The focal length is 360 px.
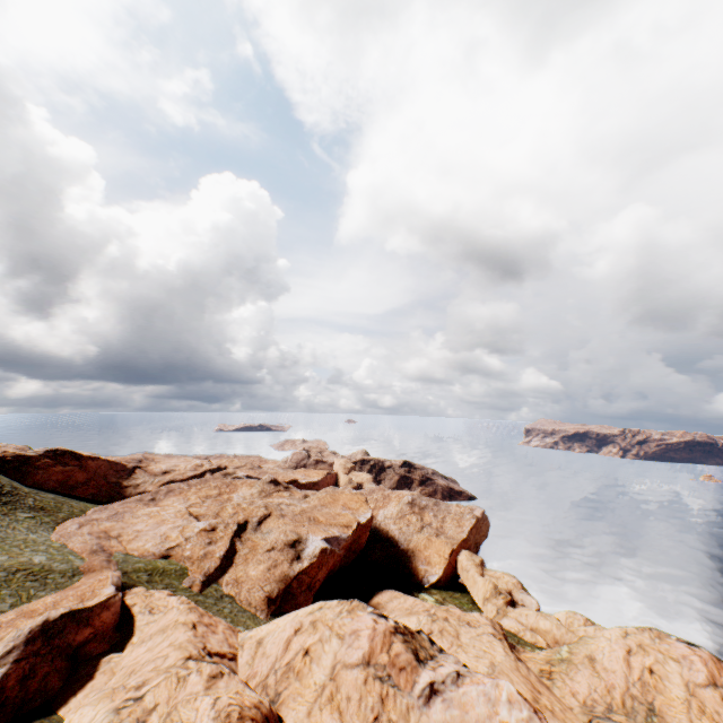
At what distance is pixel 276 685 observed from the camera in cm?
2034

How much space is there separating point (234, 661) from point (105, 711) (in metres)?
7.23

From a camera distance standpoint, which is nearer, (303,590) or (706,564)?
(303,590)

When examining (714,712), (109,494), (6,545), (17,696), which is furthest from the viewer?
(109,494)

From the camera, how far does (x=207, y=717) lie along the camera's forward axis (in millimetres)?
15922

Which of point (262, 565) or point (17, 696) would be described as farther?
point (262, 565)

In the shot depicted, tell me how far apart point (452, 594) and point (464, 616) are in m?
17.9

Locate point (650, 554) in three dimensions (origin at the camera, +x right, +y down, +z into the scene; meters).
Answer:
(54.59, 36.43, 68.38)

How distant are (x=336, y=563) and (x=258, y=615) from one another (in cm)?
1123

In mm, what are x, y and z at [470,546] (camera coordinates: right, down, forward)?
(17764, 30097, 58906)

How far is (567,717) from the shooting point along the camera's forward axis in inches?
922

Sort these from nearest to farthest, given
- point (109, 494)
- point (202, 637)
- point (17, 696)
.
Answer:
point (17, 696), point (202, 637), point (109, 494)

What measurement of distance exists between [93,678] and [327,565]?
2137 cm

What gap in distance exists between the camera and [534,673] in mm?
28188

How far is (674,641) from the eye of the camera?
95.3 ft

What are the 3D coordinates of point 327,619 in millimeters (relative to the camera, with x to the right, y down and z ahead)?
(-2252, 16870, 23625)

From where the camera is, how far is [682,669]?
26.4 m

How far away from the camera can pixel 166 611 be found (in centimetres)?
2623

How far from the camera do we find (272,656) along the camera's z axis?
22.0 meters

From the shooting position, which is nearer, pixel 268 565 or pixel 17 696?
pixel 17 696

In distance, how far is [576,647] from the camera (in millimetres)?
30234

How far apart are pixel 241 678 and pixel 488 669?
1794 centimetres

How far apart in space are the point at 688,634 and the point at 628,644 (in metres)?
28.2
